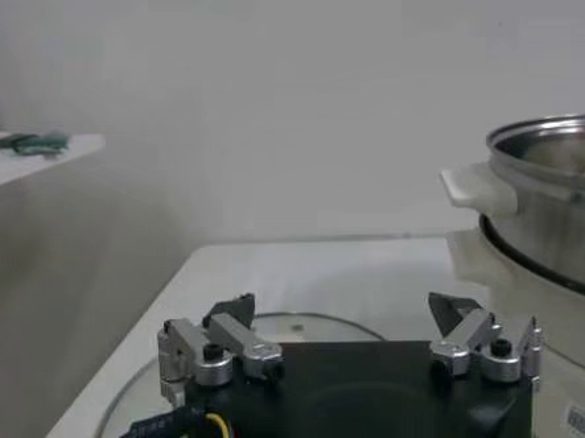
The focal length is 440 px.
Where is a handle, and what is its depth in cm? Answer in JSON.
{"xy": [480, 193], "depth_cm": 31.5}
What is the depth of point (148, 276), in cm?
78.4
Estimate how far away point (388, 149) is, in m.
0.68
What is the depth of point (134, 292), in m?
0.80
